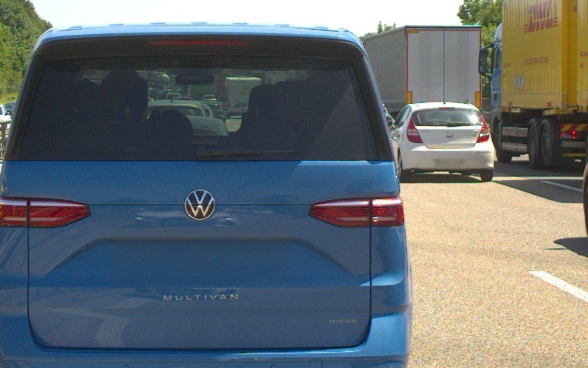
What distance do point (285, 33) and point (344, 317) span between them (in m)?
1.25

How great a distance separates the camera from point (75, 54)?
25.8ft

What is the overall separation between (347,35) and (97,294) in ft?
5.65

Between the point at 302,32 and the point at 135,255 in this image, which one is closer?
the point at 135,255

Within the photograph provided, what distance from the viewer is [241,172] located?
7696 mm

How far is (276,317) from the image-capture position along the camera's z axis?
7.76 metres

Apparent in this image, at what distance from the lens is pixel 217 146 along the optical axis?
7771mm

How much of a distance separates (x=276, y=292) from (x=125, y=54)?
1169mm

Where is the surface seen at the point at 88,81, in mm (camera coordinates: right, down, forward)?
(-877, -436, 7888)

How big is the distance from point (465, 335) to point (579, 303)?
2.25 meters

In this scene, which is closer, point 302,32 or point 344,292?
point 344,292

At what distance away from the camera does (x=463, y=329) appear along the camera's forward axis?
12.7m

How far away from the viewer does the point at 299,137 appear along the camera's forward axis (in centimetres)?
803

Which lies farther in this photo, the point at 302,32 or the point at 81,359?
the point at 302,32

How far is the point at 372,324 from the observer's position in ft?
25.6

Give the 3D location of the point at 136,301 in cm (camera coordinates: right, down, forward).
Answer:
(-65, 48, 769)

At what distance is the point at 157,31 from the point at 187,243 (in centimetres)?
105

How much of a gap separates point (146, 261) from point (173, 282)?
226 mm

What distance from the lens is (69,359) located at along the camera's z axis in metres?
7.71

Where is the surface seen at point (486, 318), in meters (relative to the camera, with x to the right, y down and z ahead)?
(1.37, 0.95, 13.31)

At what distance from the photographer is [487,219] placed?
2393cm
